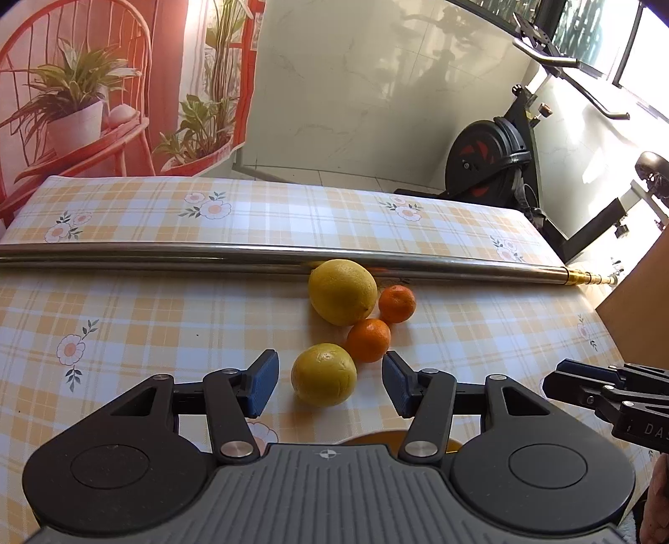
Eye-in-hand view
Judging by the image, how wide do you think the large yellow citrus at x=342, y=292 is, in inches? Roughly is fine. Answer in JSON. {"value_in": 2}
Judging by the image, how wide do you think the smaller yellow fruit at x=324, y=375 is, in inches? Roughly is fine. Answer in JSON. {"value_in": 2}
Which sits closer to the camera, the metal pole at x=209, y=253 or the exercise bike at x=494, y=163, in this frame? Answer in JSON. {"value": "metal pole"}
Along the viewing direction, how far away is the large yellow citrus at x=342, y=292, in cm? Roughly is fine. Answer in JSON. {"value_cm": 25}
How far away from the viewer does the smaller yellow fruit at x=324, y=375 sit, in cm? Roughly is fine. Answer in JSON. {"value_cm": 20}
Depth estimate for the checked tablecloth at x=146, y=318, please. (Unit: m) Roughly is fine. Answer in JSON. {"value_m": 0.24}
